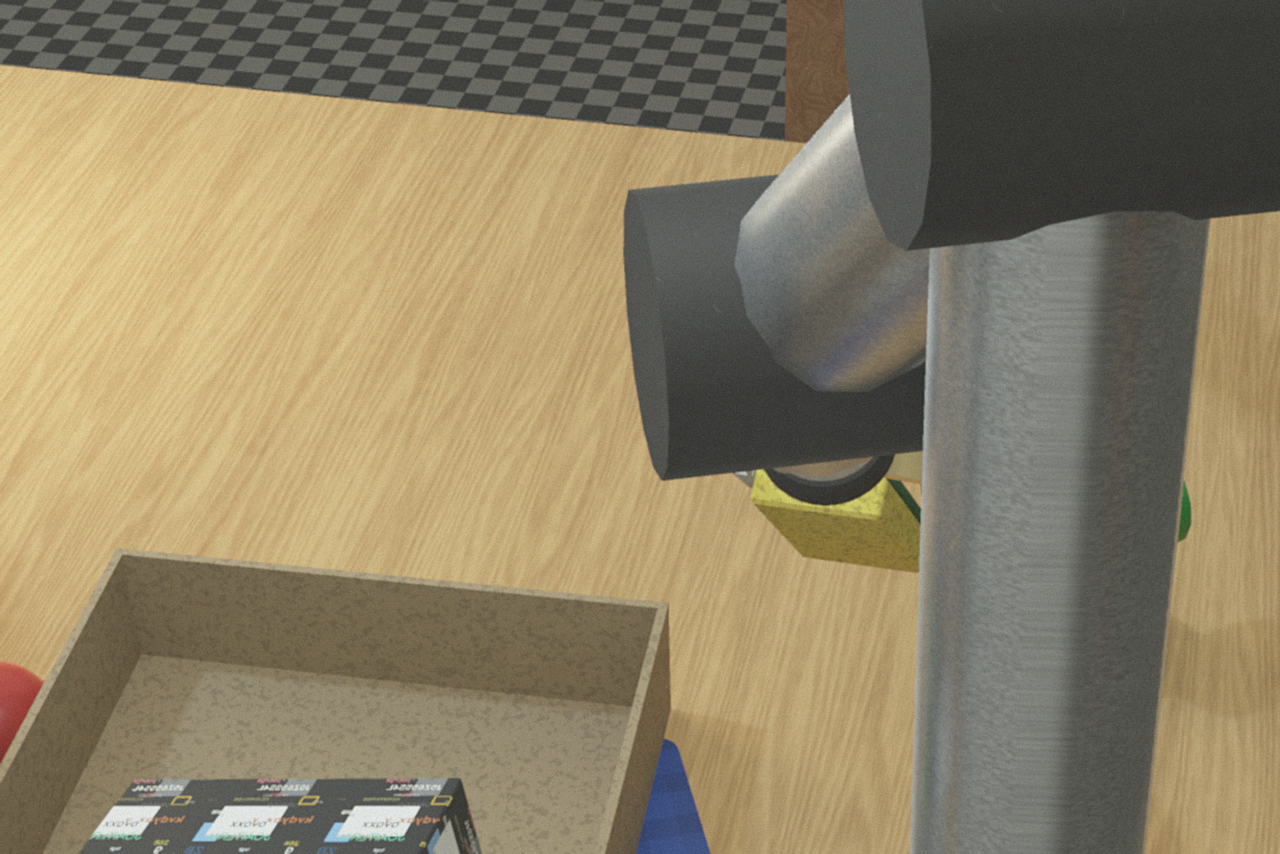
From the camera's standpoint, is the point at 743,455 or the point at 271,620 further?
the point at 271,620

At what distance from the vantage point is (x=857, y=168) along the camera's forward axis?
77.1 cm

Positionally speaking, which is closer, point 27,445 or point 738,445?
point 738,445

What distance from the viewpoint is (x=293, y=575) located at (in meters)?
1.314

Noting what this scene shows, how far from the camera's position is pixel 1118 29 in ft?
2.179

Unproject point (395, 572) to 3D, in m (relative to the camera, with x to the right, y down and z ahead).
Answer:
(-0.140, 0.083, 1.426)

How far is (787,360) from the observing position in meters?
0.865

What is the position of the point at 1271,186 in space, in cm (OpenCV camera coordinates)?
(17.7, -6.8, 69.8)

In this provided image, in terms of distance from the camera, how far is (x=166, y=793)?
43.40 inches

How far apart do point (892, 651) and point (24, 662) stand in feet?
1.569

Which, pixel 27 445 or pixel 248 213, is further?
pixel 248 213

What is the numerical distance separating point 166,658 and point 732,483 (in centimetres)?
34.9

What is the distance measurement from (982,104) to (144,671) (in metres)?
0.814

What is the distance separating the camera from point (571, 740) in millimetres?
1309

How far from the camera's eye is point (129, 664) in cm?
135.3

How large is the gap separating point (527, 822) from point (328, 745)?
122 millimetres

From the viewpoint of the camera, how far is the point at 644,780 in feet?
4.115
